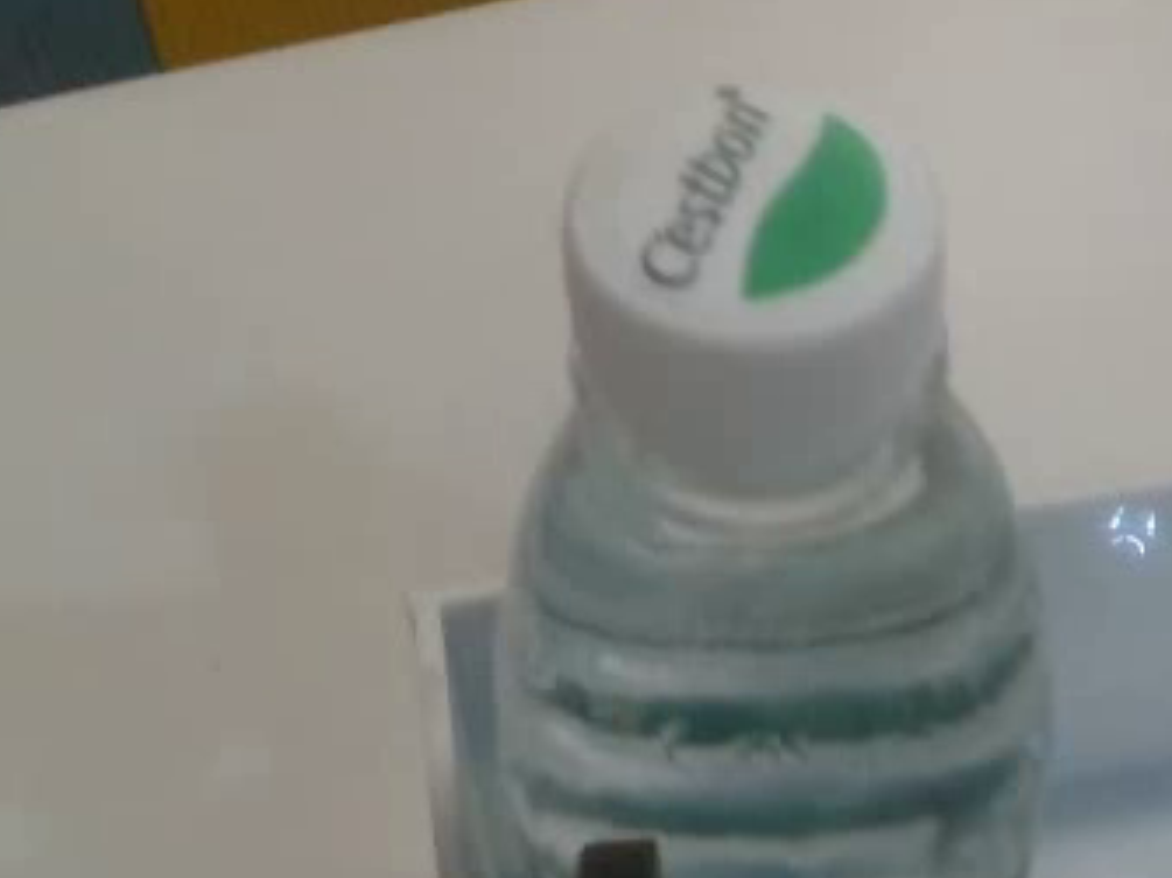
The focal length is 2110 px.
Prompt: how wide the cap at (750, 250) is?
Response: approximately 3.0cm

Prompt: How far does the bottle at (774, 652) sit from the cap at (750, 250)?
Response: approximately 4.4cm

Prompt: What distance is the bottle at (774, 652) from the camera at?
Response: approximately 19.7cm

